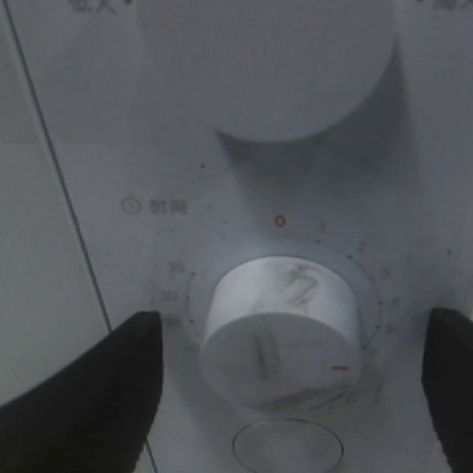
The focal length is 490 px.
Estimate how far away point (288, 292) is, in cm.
10.5
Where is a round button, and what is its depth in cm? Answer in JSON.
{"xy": [289, 449], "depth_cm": 15.8}
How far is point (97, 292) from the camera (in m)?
0.122
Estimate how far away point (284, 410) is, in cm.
11.9
